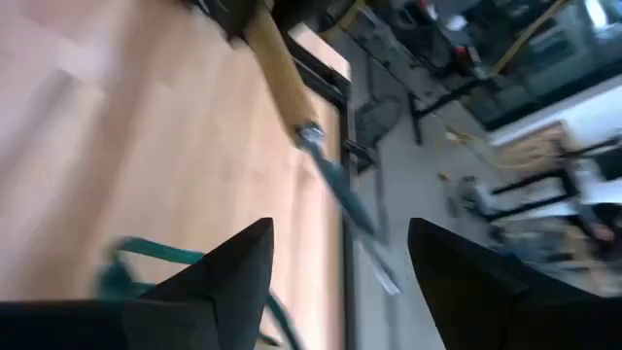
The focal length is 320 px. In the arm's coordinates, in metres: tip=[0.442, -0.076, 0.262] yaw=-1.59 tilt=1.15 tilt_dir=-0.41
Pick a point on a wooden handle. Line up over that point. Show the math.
Wooden handle: at (264, 39)
Where the gripper would land: (133, 336)
Offset right in the picture: about -0.037 m, after correcting for the viewing angle (in raw pixels, the point is right of the landing spot)
Offset up in the picture: about 0.100 m
Picture right, in the arm's axes = (cos(yaw), sin(yaw)) = (cos(-1.59), sin(-1.59)) = (-0.019, -1.000)
Picture up, in the arm's axes = (-sin(yaw), cos(yaw)) = (1.000, -0.019)
Move = offset right * picture right + offset up * picture up = -0.037 * (-0.019, -1.000) + 0.100 * (1.000, -0.019) = (0.101, 0.035) m
Goal = tip + move = (0.442, -0.076) + (0.101, 0.035) = (0.543, -0.041) m
Length of the move = sqrt(0.101^2 + 0.035^2) = 0.107 m
Lined up already (within 0.02 m)? 0.107 >= 0.02, so no
